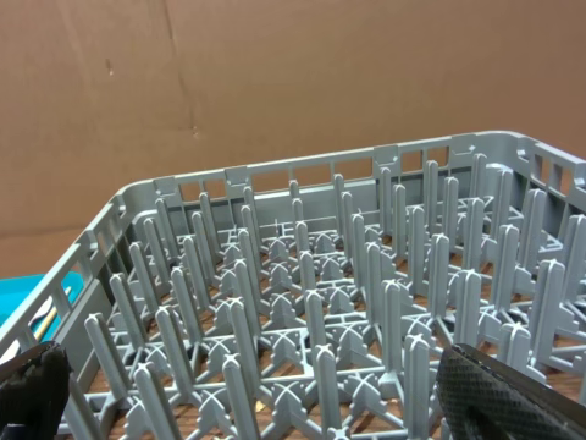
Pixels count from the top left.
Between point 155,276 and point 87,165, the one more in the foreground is point 155,276.
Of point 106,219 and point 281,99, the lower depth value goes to point 106,219.
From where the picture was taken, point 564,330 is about 31.8 cm away.
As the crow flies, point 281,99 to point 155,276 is 29.9 cm.
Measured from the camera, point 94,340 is 28.4 cm away.
